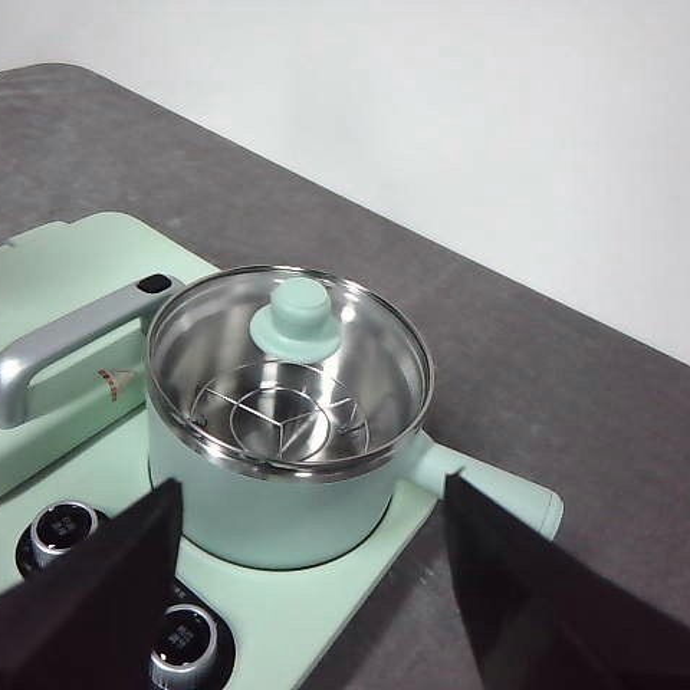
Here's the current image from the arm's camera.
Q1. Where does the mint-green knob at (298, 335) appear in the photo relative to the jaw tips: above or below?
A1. above

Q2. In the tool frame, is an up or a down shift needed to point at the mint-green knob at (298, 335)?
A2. down

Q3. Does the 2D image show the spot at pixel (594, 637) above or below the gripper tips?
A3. below

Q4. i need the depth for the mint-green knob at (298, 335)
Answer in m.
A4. 0.327 m

